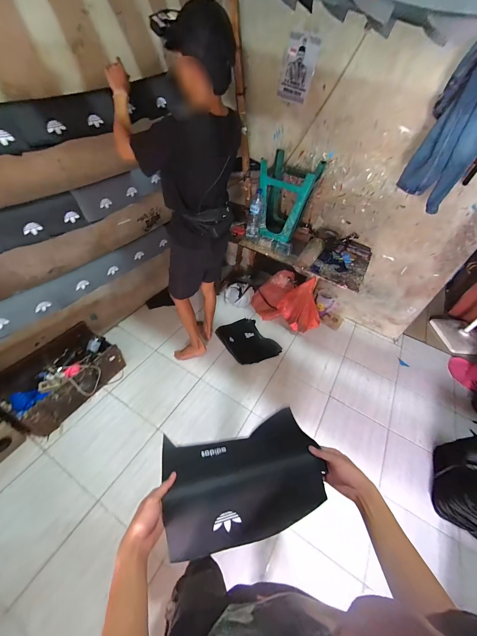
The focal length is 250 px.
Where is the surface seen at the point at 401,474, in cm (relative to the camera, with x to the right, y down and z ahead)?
(93.4, 89.5, 144.3)

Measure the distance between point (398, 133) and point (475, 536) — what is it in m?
2.185

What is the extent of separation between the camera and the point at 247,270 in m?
2.489

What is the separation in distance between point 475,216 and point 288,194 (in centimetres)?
118.1

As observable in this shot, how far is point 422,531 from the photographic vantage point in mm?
1340

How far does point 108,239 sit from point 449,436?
2447 millimetres

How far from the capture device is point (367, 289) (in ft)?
6.744

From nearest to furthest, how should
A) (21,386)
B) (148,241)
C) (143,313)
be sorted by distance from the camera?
(148,241) → (21,386) → (143,313)

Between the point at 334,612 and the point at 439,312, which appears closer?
the point at 334,612

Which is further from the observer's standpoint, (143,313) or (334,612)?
(143,313)

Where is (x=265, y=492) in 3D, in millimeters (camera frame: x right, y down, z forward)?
(61, 387, 560)

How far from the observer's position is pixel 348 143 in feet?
5.299

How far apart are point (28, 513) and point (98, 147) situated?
1796 millimetres

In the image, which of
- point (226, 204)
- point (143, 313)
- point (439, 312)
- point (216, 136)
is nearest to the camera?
point (216, 136)

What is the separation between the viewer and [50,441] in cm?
137.2

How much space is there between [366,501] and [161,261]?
200.7cm

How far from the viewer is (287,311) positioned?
6.393ft

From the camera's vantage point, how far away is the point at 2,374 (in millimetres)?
1501

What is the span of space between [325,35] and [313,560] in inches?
105.85

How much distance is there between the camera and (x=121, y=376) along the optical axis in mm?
1639

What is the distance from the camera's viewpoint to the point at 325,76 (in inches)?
58.55

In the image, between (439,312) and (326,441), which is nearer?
(326,441)

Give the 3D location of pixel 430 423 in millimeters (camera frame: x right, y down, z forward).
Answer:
(1230, 672, 1615)
